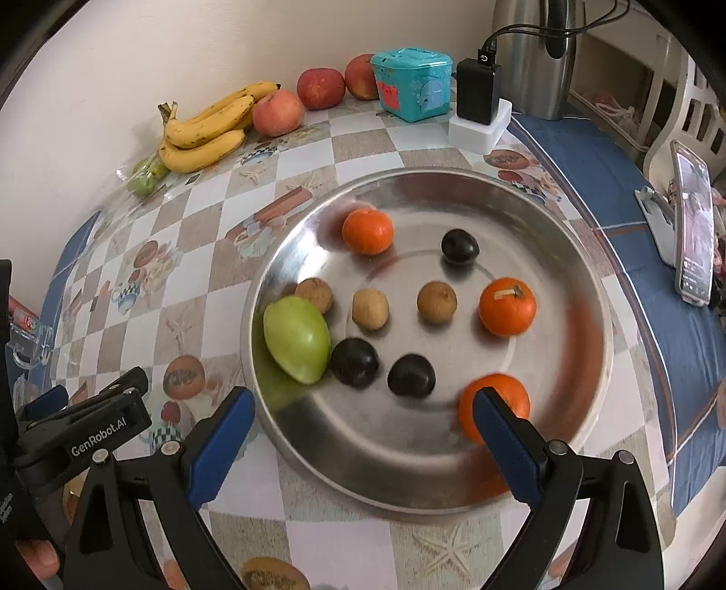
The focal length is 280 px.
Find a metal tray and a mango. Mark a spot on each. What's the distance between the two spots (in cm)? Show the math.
Metal tray: pixel (580, 256), depth: about 14.1 cm
Mango: pixel (296, 344), depth: about 14.9 cm
Gap in the image plane: about 19.0 cm
Depth gap = 14.9 - 14.1 = 0.8 cm
Straight-line distance = sqrt(gap in the image plane^2 + depth gap^2) = sqrt(19.0^2 + 0.8^2) = 19.0 cm
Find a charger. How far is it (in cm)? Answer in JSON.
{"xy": [478, 109], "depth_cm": 20.2}
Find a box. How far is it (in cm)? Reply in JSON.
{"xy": [411, 84], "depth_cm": 22.7}
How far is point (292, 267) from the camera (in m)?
0.19
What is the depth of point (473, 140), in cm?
22.9
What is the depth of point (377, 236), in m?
0.18
